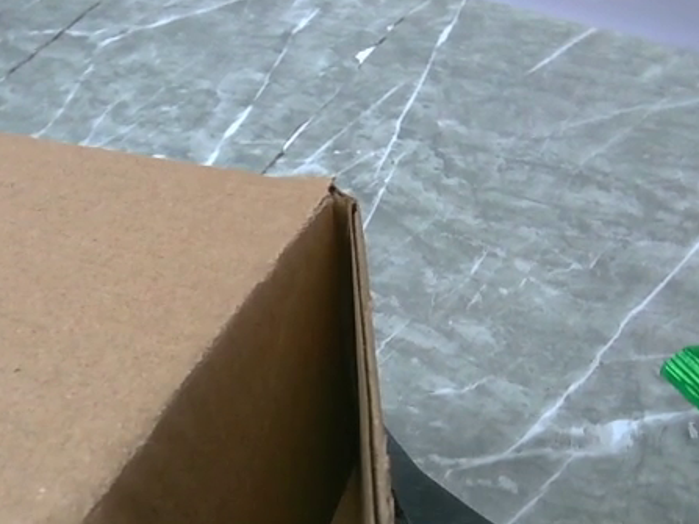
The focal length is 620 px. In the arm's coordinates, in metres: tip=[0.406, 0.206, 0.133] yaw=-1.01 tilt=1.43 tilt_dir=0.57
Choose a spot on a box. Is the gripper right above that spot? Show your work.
Box: pixel (93, 362)
Going straight down, the gripper lands at: (299, 431)
Error right in the image ≈ -0.014 m
Error up in the image ≈ -0.024 m (measured parallel to the ground, though from here the point appears above the landing spot)
Image right, in the arm's axes = (cos(yaw), sin(yaw)) = (cos(-1.01), sin(-1.01)) = (0.532, -0.847)
Image up, in the arm's axes = (-sin(yaw), cos(yaw)) = (0.847, 0.532)
Move = error right · image right + error up · image up = -0.014 · (0.532, -0.847) + (-0.024) · (0.847, 0.532) = (-0.028, -0.001) m
Target = tip + move = (0.406, 0.206) + (-0.028, -0.001) = (0.378, 0.205) m
Distance to move = √((-0.028)² + (-0.001)²) = 0.028 m
Lined up (within 0.02 m)? 0.028 ≥ 0.02, so no
